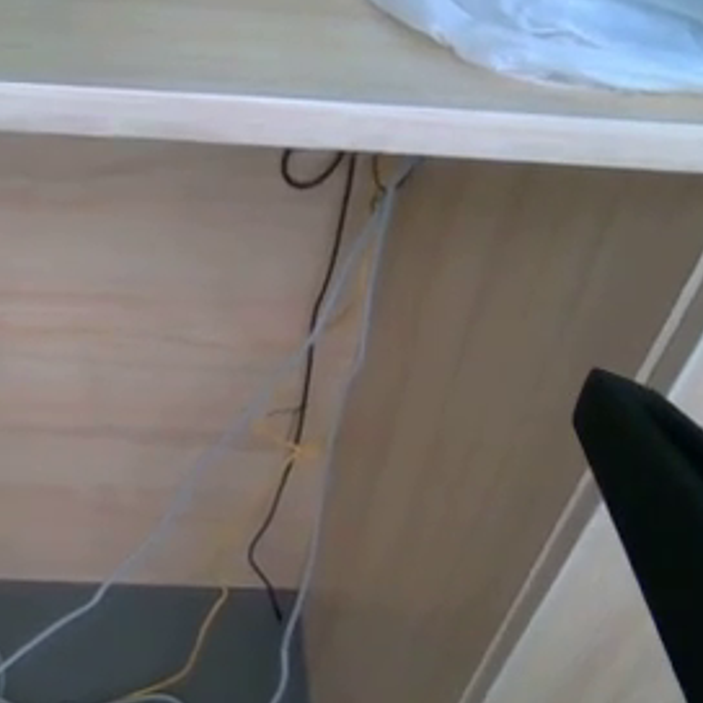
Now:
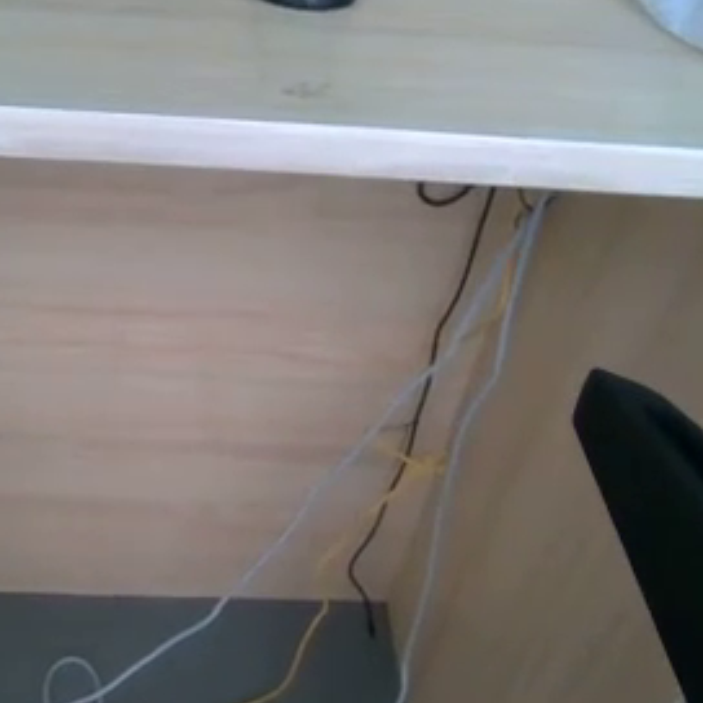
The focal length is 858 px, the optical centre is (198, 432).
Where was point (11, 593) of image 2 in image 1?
out of view
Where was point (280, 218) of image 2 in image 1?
[144, 201]
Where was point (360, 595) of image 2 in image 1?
[262, 582]
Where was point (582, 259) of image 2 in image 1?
[424, 239]
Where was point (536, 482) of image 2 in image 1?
[392, 462]
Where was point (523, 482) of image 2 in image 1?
[383, 462]
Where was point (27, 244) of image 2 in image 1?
out of view
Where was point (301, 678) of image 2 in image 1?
[203, 663]
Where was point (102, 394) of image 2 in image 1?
out of view
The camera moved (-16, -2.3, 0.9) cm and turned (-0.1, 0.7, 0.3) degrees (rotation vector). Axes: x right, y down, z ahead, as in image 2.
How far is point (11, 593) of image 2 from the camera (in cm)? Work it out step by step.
In image 1: out of view, so can't triangulate
Depth by eye ≈ 133.9 cm
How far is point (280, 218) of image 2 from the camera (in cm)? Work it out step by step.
In image 1: (144, 201)
Lens distortion: small
Corrected for the turn = (144, 201) rotated by (0.1, -0.7, -0.3) degrees = (132, 200)
Disparity in x = 132 - 280 = -148 px
Pixels from centre = 132 - 198 = -66 px
Depth = (focal length × move right - pixels from centre × move ahead) / disparity = (858 × (-16) - (-66) × 0.9) / (-148) = (-13728 - (-59.4)) / (-148) = -13668.6 / (-148) = 92.4 cm
